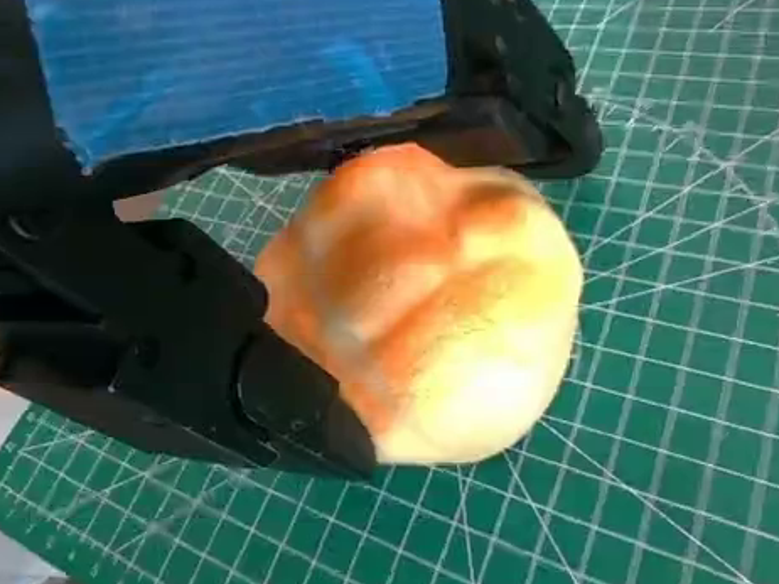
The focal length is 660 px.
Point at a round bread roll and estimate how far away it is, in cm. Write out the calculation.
Position in the image: (422, 279)
Edge pixels: (335, 173), (535, 421)
Size in the image = √((535 − 335)² + (421 − 173)²) = 319 px
Physical size ≈ 6.9 cm
Distance from the camera = focal length × physical size / size in the image = 660 × 6.9 / 319 = 14.3 cm
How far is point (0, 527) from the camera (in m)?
0.186
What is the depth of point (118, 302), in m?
0.073
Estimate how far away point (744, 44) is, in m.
0.192
